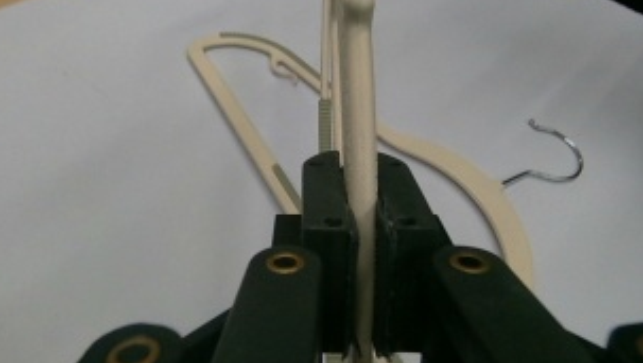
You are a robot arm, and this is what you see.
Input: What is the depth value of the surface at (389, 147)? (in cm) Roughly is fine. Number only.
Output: 31
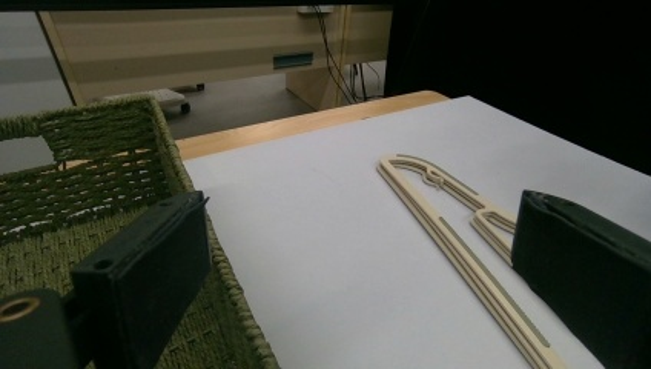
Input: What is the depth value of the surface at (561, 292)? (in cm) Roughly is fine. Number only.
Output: 8
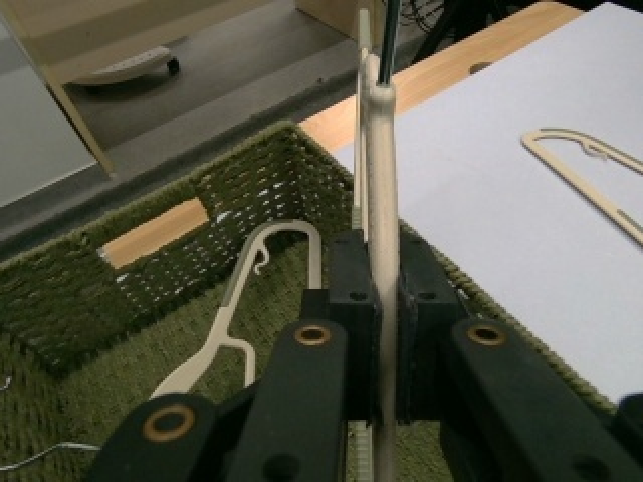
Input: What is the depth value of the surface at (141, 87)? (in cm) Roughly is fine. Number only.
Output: 176
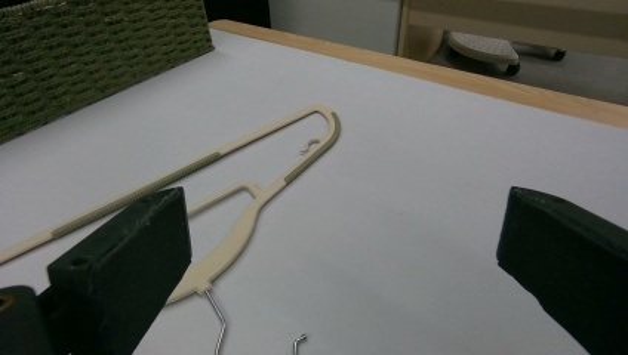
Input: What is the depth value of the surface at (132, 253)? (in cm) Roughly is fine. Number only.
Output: 7
